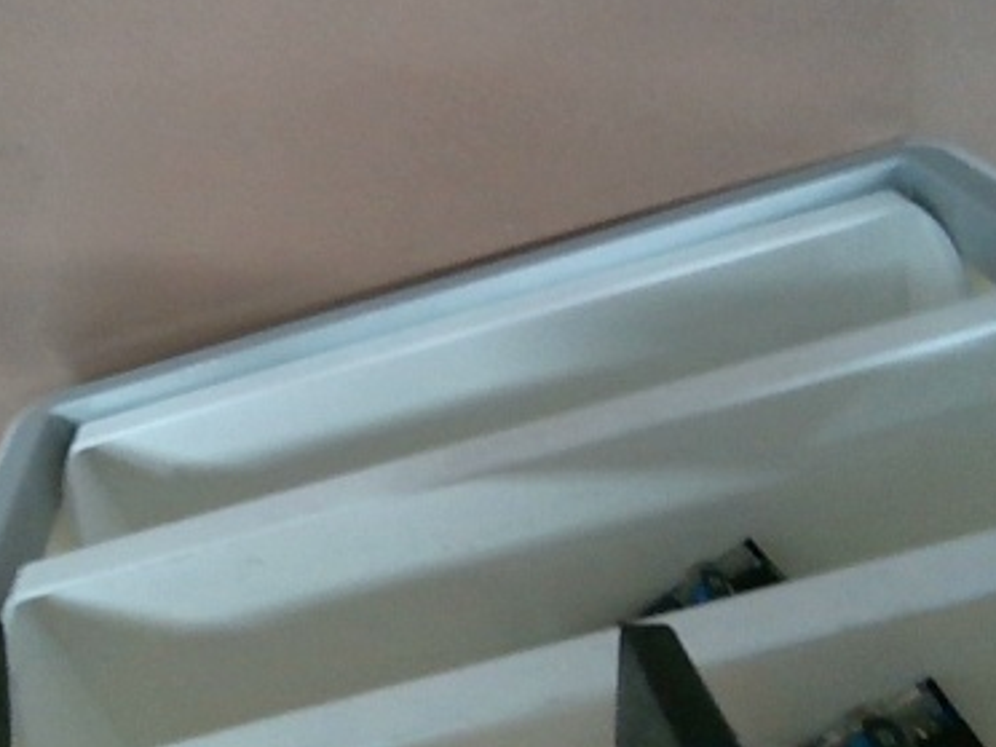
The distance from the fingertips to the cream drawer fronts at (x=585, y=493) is 3.8 inches.
